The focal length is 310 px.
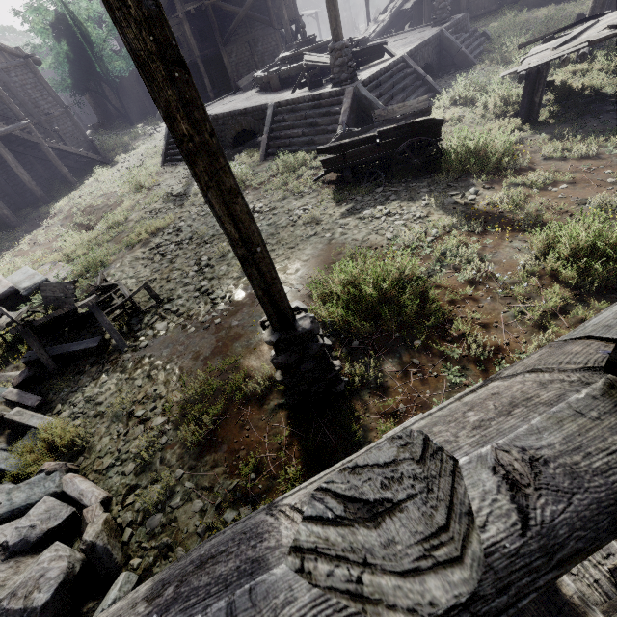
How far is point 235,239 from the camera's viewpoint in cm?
262

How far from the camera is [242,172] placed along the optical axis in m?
11.6

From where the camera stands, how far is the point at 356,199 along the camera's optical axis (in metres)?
7.88

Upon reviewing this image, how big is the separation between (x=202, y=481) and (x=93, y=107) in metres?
50.8

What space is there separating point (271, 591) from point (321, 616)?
4.9 inches

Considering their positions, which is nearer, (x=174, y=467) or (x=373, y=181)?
(x=174, y=467)

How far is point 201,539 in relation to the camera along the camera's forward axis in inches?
129

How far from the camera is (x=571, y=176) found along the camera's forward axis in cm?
595

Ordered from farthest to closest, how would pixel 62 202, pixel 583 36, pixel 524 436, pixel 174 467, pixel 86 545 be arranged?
pixel 62 202
pixel 583 36
pixel 174 467
pixel 86 545
pixel 524 436

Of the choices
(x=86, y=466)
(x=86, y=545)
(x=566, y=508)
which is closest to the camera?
(x=566, y=508)

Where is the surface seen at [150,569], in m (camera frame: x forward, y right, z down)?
(3.20, -1.63, 2.70)

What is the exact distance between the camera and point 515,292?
14.4 ft

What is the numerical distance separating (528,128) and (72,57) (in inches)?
1521

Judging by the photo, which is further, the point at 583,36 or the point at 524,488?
the point at 583,36

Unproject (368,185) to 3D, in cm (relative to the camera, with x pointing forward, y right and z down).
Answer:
(823, 161, -328)

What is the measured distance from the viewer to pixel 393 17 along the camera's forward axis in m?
26.5

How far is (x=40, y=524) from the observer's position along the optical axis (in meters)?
3.36

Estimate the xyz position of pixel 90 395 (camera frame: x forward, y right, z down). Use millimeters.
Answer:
(5344, -3782, 1511)

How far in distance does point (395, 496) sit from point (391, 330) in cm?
380

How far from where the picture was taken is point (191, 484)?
3.72m

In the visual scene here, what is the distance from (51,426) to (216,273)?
158 inches

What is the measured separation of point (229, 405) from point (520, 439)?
4076mm
